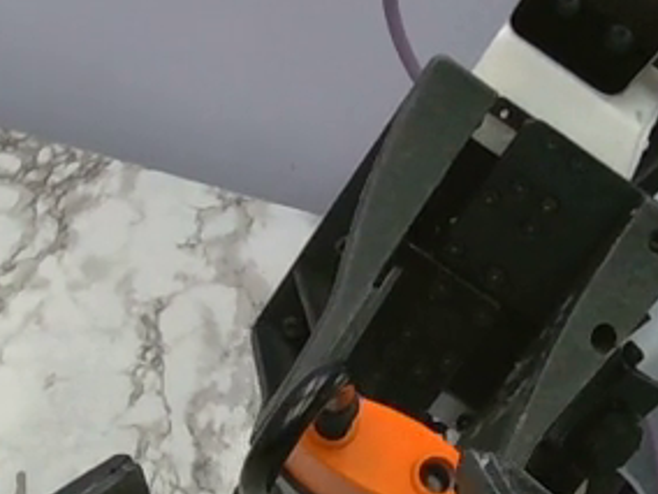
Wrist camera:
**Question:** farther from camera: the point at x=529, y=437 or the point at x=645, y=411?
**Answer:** the point at x=645, y=411

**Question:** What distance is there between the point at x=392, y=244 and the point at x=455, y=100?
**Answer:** 1.8 inches

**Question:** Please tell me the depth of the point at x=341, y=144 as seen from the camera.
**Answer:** 30.5 inches

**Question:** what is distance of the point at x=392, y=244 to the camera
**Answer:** 9.5 inches

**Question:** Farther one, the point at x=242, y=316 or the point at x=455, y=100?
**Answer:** the point at x=242, y=316

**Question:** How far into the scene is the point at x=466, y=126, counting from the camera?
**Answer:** 10.1 inches

